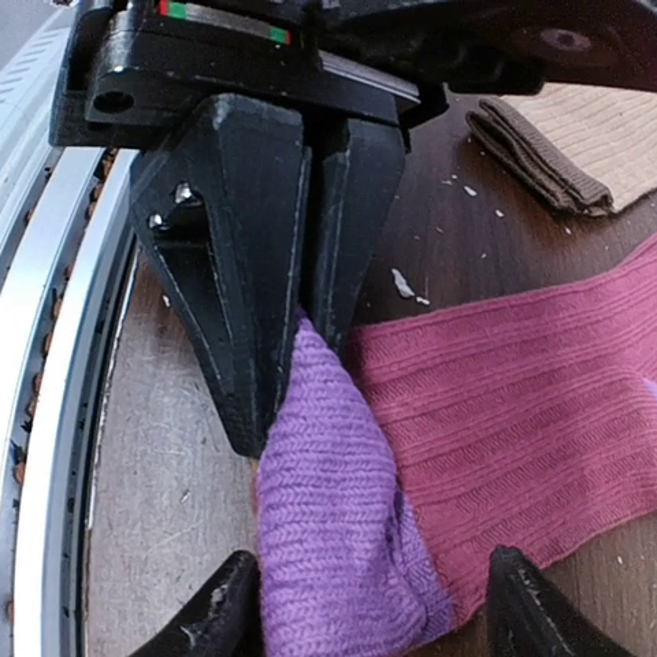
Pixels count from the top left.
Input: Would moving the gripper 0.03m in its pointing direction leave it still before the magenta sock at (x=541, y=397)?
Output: Yes
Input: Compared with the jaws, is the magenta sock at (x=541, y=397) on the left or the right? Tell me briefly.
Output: Right, as far as I can tell.
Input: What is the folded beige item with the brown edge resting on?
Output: The dark brown surface
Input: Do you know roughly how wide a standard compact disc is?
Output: A standard compact disc is 12 centimetres across.
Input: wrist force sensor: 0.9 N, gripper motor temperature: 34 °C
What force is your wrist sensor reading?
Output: 0.9 N
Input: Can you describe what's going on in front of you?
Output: A black gripper is pinching the purple part of a ribbed pink and purple knitted item lying on a dark brown surface. A folded beige knitted item with a brown edge lies farther back, and curved metal rails run along the left side. A few small pale flakes are scattered on the surface.
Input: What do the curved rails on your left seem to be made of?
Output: Shiny metal
